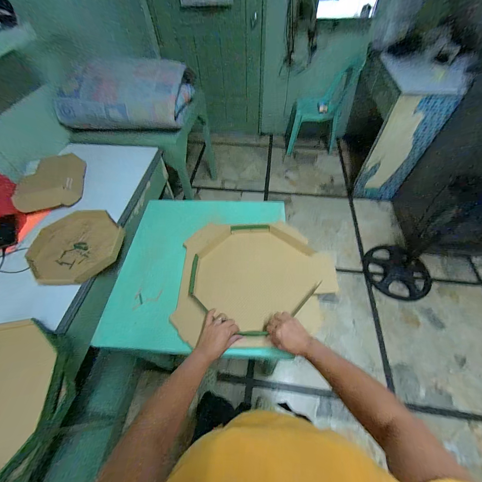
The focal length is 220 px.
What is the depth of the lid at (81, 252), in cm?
79.1
